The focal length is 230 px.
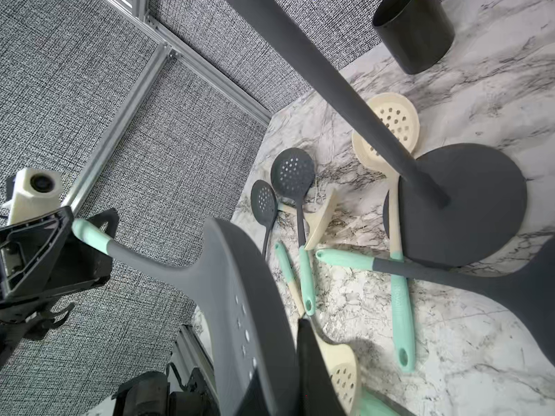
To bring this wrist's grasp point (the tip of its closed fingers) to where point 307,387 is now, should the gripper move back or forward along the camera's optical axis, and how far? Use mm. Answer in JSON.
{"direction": "back", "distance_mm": 34}

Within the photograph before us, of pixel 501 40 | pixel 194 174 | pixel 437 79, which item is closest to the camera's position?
pixel 501 40

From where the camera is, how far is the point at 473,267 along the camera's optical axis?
0.689ft

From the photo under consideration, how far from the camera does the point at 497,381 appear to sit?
0.173 m

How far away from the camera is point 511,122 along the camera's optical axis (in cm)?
23.0

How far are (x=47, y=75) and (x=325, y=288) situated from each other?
0.825 metres

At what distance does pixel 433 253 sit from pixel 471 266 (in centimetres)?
3.4

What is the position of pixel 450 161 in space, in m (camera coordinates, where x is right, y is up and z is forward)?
(0.208, 0.052, 0.266)

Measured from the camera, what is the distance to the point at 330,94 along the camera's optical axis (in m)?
0.158

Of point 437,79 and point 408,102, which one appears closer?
point 408,102

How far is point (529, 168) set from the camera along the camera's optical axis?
204mm

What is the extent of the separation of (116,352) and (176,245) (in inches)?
12.17

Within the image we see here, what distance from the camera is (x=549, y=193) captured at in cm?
18.7

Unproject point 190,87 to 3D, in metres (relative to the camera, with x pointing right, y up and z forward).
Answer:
(-0.295, 0.385, 0.804)

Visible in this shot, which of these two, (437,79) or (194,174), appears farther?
(194,174)

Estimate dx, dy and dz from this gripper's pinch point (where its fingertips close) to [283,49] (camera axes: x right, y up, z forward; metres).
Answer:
(-0.002, 0.137, 0.041)

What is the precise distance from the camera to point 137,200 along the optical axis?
0.728m

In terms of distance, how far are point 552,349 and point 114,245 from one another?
347mm

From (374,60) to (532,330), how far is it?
1.644 ft

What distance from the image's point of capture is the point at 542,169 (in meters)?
0.196

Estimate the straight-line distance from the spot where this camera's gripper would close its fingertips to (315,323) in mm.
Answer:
272

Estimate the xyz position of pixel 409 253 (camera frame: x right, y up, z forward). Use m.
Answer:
(0.154, -0.049, 0.261)

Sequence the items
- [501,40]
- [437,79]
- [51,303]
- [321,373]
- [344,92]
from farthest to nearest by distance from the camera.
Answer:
[437,79] → [501,40] → [51,303] → [344,92] → [321,373]

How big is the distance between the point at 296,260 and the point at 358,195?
0.159 m

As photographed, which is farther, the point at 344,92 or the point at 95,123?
the point at 95,123

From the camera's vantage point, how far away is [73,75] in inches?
25.28

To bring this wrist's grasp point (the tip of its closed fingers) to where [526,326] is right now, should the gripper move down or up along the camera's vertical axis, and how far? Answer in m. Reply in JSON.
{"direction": "down", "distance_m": 0.036}
